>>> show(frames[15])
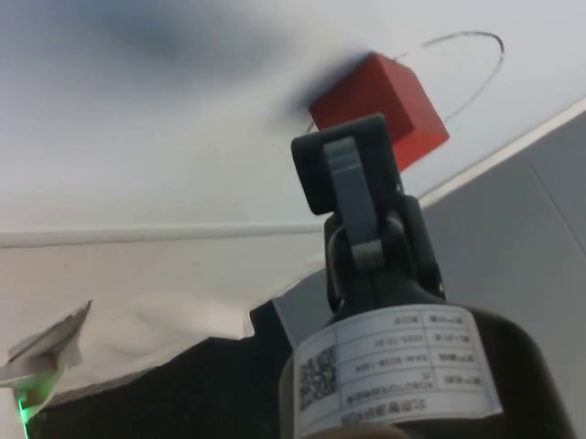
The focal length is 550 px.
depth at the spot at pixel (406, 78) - 0.32 meters
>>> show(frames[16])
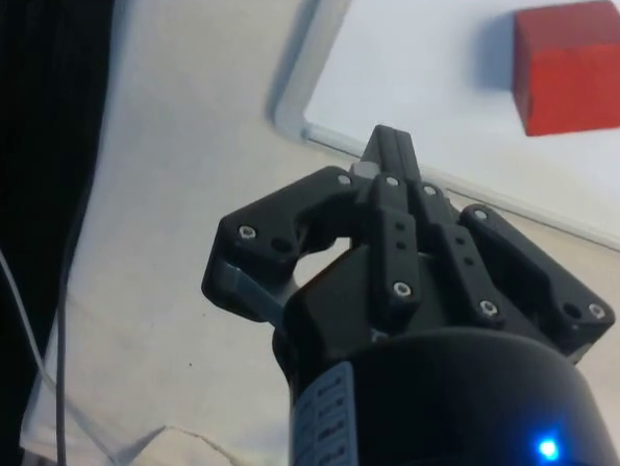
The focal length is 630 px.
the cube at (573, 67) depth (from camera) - 0.31 meters
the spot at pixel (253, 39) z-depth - 0.37 meters
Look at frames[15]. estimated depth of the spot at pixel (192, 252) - 0.52 meters
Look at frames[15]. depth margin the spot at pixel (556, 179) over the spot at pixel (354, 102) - 0.98 meters
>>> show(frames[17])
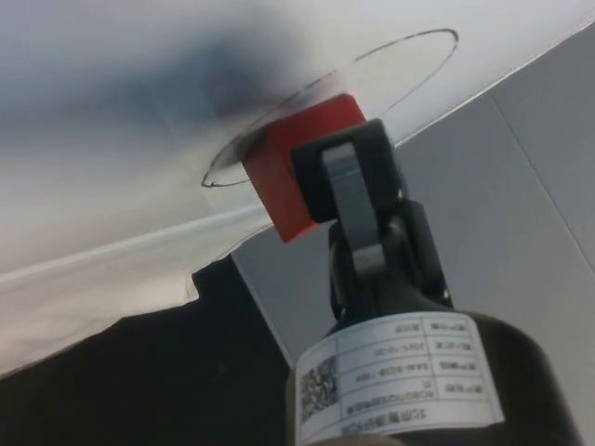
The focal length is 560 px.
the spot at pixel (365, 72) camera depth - 0.27 meters
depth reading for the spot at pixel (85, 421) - 1.06 meters
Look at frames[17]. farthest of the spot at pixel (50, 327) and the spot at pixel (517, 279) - the spot at pixel (517, 279)
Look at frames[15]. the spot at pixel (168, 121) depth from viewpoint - 0.28 meters
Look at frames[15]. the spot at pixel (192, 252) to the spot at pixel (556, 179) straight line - 1.04 meters
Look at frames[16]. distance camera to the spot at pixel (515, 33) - 0.35 meters
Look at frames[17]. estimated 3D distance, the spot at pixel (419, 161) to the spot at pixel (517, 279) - 0.35 meters
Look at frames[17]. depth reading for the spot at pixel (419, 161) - 1.34 meters
